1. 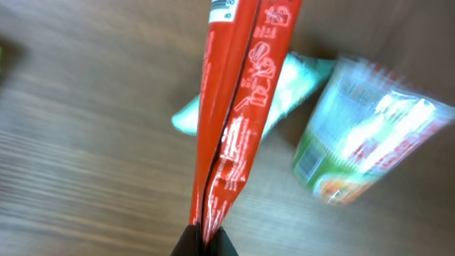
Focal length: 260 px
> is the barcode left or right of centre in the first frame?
Right
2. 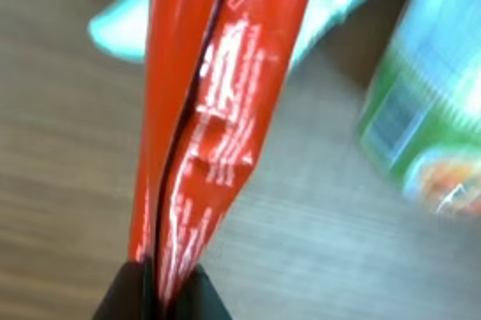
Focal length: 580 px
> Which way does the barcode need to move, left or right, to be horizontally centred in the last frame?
Left
